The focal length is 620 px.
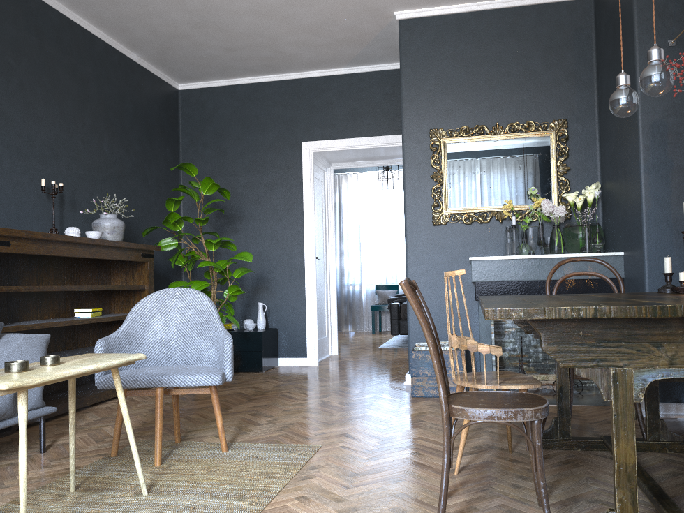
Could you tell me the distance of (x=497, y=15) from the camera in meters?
4.90

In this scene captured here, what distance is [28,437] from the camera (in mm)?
3420

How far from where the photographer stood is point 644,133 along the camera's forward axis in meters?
3.61

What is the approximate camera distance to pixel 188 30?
17.4ft

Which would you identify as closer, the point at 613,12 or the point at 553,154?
the point at 613,12

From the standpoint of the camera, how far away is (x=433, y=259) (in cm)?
492

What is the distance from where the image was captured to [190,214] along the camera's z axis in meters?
6.60

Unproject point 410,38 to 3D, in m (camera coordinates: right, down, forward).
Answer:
(0.55, -1.77, 5.03)

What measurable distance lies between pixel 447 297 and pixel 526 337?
225 cm

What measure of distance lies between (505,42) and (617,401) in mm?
3813

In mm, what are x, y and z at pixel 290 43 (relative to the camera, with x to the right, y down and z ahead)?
(-470, -1925, 5631)

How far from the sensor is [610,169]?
172 inches

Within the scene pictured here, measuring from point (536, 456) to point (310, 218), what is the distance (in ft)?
15.0

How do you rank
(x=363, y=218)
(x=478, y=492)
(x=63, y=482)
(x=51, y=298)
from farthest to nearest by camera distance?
(x=363, y=218)
(x=51, y=298)
(x=63, y=482)
(x=478, y=492)

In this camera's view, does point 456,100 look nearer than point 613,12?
No

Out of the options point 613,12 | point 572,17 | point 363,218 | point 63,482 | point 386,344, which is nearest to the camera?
point 63,482

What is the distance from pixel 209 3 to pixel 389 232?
6418 millimetres

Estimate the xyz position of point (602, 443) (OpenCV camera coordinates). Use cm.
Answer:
(120, 86, 284)

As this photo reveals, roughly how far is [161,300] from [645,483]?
2353 millimetres

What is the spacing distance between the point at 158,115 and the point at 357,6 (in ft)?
7.92

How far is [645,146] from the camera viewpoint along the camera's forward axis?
3.60m

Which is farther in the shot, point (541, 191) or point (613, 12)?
point (541, 191)

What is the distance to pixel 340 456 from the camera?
2879mm
